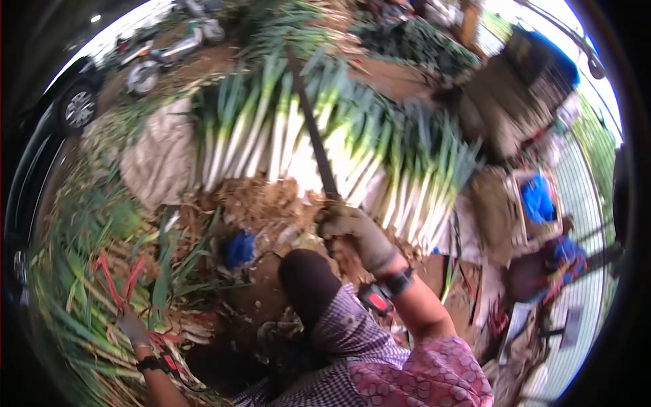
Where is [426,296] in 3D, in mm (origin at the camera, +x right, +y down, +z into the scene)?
(189, 166, 275)

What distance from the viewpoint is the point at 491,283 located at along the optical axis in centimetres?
66.9

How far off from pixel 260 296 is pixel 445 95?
156.9cm

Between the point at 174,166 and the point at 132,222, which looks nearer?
the point at 132,222

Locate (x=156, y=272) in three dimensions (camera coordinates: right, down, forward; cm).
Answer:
(-57.2, 28.4, 56.8)

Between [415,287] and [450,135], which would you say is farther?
[450,135]

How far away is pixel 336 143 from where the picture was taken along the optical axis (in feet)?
2.758

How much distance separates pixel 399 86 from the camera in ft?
4.204

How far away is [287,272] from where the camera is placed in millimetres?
409

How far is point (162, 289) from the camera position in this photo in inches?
22.40

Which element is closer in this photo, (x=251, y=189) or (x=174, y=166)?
(x=251, y=189)

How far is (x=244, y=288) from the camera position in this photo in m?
0.761

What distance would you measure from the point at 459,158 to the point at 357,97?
610mm

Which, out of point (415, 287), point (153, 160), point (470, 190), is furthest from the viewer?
point (153, 160)

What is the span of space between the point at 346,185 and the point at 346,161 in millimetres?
110

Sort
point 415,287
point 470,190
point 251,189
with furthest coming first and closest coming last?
point 470,190, point 251,189, point 415,287

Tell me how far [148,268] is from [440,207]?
4.033 ft

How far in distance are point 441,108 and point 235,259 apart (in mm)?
1407

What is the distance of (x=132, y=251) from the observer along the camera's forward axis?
548 millimetres

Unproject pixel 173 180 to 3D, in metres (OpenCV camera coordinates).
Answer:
(-0.756, -0.084, 0.953)

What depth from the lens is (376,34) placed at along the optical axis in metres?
1.418

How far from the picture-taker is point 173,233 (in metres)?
0.787

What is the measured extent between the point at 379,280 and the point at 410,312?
7.9 centimetres
